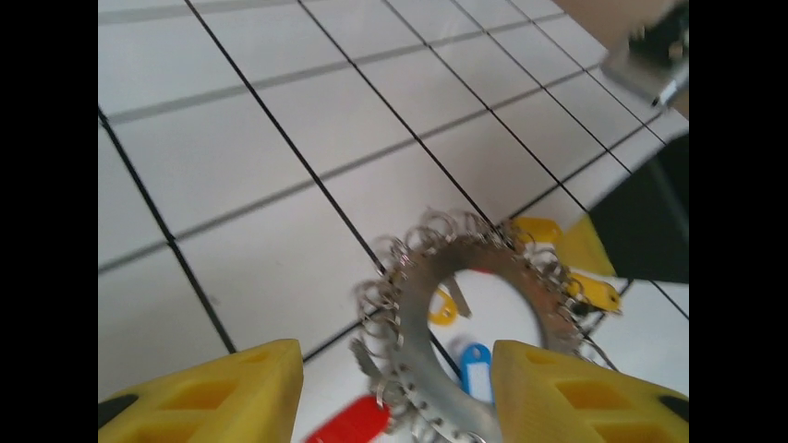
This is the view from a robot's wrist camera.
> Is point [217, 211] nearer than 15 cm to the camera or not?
no
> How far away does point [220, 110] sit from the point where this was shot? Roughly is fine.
approx. 27 cm
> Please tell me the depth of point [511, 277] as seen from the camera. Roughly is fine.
approx. 27 cm
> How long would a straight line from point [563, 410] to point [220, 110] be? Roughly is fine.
approx. 28 cm
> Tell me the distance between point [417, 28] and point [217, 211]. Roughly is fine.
approx. 30 cm
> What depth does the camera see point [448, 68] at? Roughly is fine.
approx. 38 cm
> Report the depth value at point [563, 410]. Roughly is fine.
approx. 6 cm
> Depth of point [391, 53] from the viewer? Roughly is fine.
approx. 36 cm
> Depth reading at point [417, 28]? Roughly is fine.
approx. 40 cm
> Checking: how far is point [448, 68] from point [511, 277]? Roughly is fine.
approx. 23 cm
